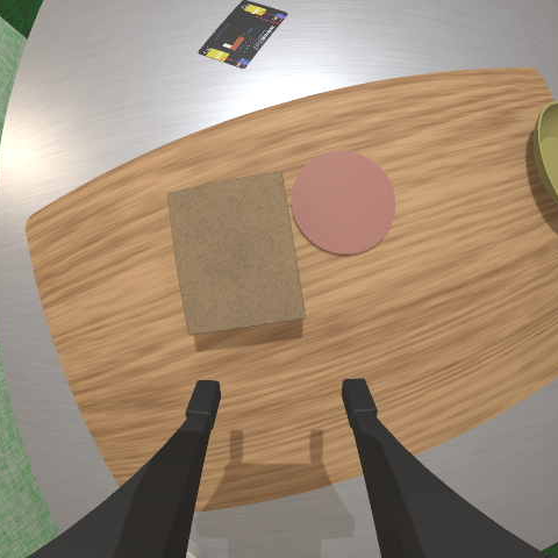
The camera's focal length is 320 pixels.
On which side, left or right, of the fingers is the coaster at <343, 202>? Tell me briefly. Right, that's it.
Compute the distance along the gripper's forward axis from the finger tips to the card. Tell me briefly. Estimated 205 millimeters.
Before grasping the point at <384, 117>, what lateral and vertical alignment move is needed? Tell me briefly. The move is 91 millimeters right and 138 millimeters up.
